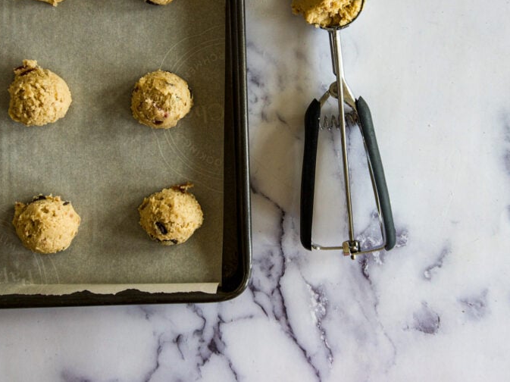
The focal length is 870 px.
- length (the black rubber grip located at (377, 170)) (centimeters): 9.9
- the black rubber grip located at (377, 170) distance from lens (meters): 0.566
